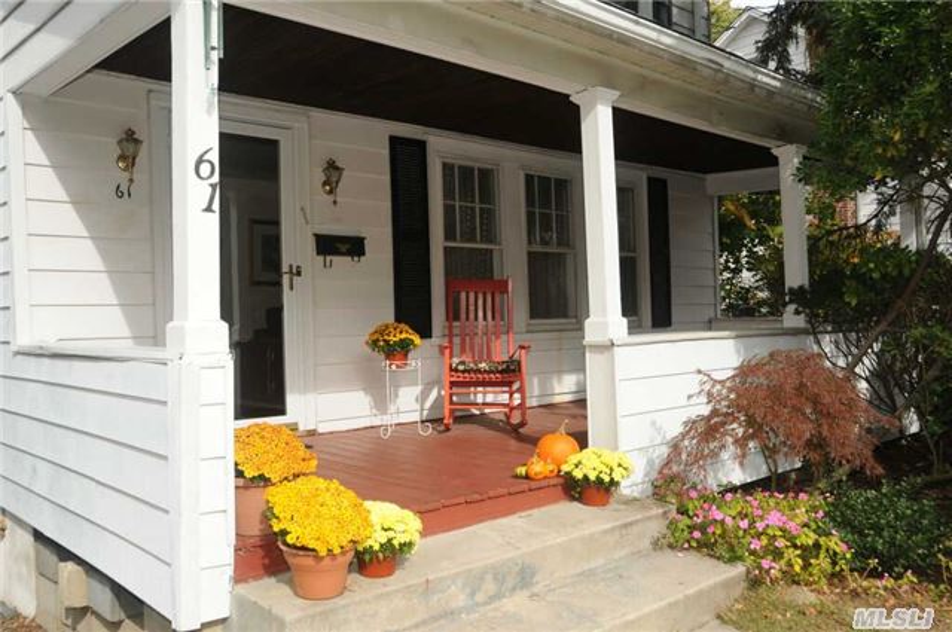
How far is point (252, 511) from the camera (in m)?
2.77
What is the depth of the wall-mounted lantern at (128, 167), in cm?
407.0
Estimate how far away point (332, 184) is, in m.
4.86
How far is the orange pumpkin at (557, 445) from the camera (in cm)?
378.9
